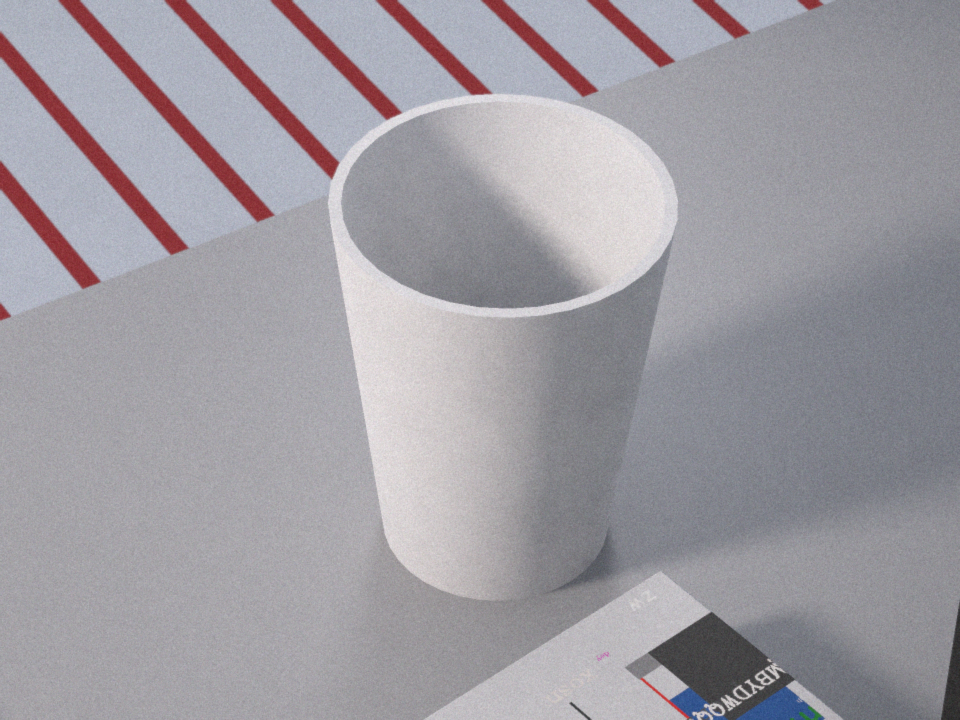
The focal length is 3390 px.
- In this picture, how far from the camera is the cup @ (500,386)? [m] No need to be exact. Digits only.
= 0.77
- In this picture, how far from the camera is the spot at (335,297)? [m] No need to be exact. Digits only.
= 0.91
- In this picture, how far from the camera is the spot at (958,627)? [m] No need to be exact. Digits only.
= 0.66
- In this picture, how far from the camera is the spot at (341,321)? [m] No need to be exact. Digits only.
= 0.91
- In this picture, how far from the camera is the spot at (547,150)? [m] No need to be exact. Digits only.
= 0.82
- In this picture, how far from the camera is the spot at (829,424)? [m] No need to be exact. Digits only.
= 0.88
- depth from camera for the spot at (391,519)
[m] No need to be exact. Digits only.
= 0.83
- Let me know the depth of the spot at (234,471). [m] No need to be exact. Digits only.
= 0.86
